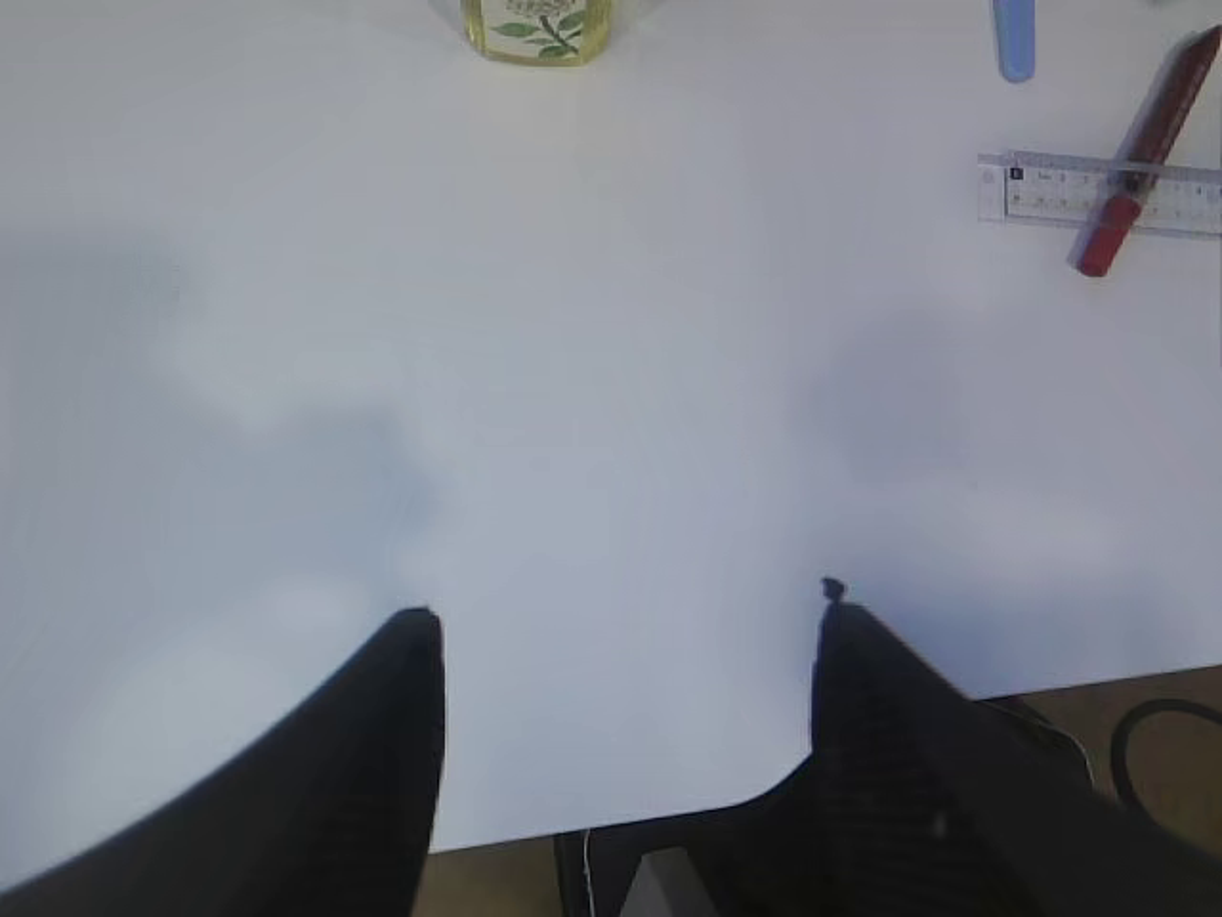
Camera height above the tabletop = 0.36 m
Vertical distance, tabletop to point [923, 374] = 0.00 m
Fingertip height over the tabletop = 0.24 m
